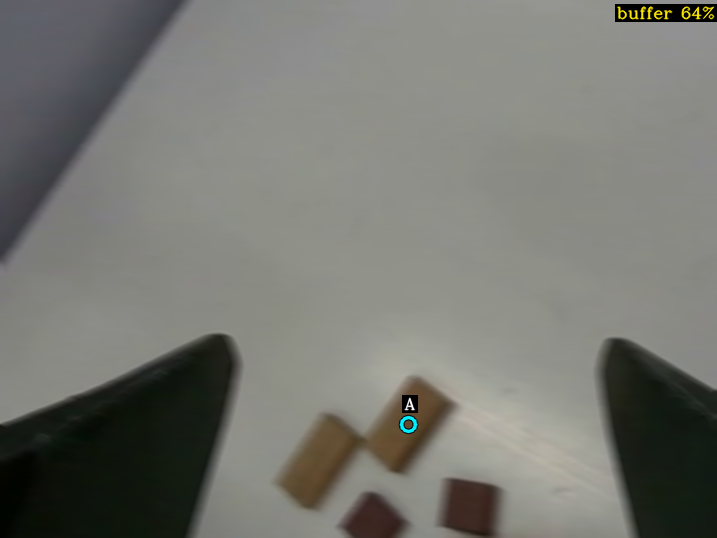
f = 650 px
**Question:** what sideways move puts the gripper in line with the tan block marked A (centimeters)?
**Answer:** That's 1.6 cm left.

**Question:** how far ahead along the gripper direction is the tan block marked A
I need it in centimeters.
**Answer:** 11.4 cm more.

